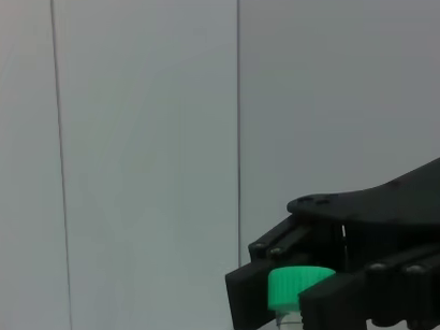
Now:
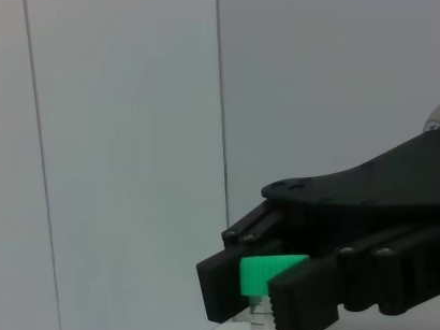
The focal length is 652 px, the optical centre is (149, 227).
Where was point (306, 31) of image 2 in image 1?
[329, 42]
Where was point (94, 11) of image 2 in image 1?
[120, 14]
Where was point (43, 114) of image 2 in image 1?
[65, 114]
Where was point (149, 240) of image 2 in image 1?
[163, 243]
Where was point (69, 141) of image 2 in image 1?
[89, 142]
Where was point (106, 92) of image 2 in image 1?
[128, 95]
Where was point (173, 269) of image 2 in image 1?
[185, 273]
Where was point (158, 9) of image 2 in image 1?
[182, 14]
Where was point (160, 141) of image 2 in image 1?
[178, 145]
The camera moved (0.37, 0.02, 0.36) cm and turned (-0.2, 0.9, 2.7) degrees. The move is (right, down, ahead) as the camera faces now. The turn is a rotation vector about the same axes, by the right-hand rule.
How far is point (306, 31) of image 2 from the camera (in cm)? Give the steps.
Match in image 1: (329, 42)
Lens distortion: small
With the camera's turn undone = (329, 42) rotated by (0.2, -0.9, -2.7) degrees = (309, 32)
Shift in x = 309 - 306 = 3 px, too small to triangulate
Depth by eye ≈ 76.8 cm
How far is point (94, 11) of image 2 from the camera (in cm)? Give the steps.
Match in image 1: (120, 14)
Lens distortion: small
With the camera's turn undone = (120, 14) rotated by (0.2, -0.9, -2.7) degrees = (100, 13)
Shift in x = 100 - 94 = 6 px, too small to triangulate
Depth by eye ≈ 55.8 cm
